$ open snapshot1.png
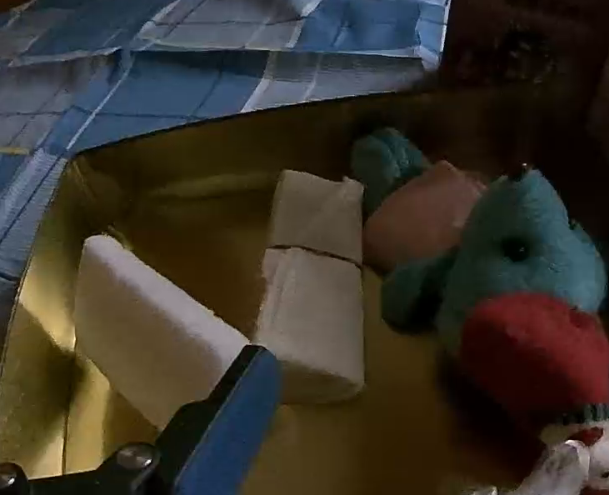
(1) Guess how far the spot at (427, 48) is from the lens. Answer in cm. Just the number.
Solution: 37.8
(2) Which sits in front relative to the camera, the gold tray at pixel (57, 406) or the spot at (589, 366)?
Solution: spot at (589, 366)
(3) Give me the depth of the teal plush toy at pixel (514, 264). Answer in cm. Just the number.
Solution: 17.3
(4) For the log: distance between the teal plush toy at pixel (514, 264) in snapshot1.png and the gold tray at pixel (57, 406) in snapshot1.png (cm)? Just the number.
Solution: 21.2
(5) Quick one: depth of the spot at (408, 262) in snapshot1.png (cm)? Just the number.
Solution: 22.0
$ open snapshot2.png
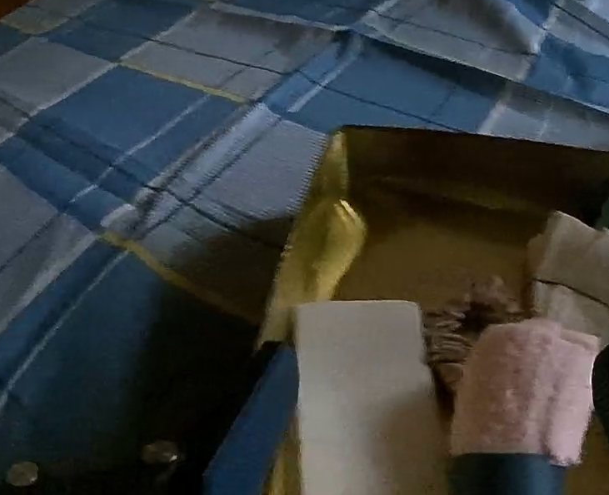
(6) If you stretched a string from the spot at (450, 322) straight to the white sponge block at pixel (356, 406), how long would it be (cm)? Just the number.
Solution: 5.9
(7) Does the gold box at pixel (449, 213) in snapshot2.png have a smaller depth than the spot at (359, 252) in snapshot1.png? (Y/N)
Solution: N
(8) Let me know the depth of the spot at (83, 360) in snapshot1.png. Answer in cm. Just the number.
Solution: 24.1
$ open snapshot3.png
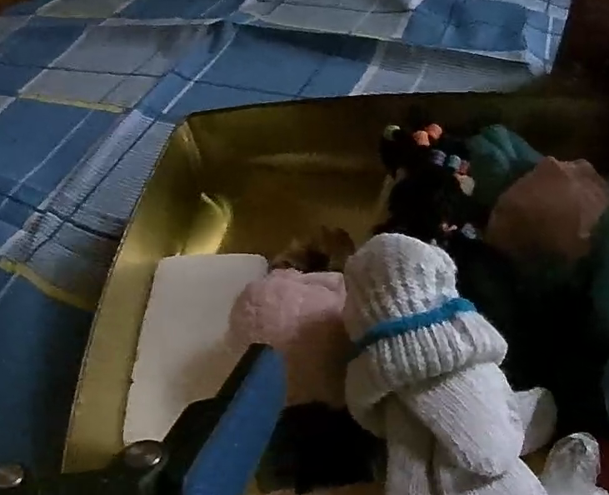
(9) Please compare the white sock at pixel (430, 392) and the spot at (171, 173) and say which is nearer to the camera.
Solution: white sock at pixel (430, 392)
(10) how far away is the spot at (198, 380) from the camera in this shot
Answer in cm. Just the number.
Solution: 20.7
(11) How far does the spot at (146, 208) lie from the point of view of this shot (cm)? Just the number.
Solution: 24.1
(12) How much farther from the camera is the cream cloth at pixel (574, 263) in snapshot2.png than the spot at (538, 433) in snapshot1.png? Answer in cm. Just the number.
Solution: 7.3
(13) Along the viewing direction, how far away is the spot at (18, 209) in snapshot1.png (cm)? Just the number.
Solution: 32.7
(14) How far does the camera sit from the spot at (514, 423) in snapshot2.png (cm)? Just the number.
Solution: 15.6
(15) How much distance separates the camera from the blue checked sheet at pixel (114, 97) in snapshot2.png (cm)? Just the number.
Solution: 40.9
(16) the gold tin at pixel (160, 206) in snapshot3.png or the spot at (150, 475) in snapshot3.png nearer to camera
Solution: spot at (150, 475) in snapshot3.png
